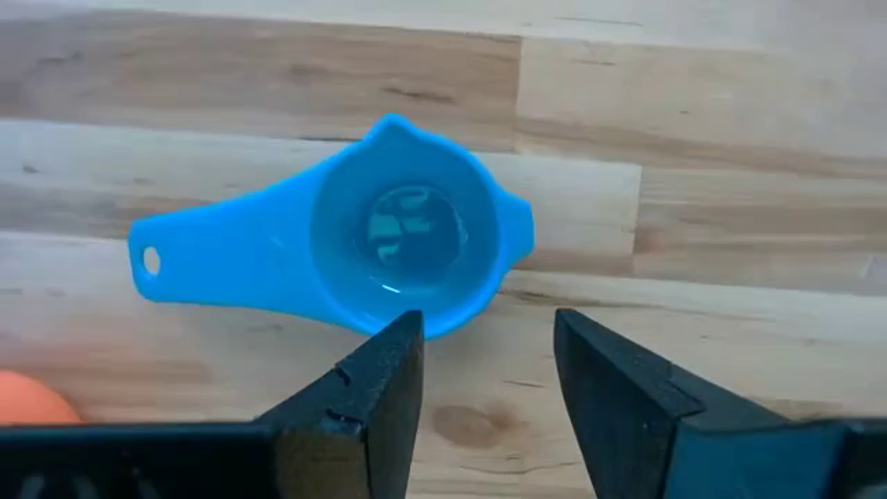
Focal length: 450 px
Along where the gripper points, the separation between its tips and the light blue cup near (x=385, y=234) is 6.0 cm.
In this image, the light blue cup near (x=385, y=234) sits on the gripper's left.
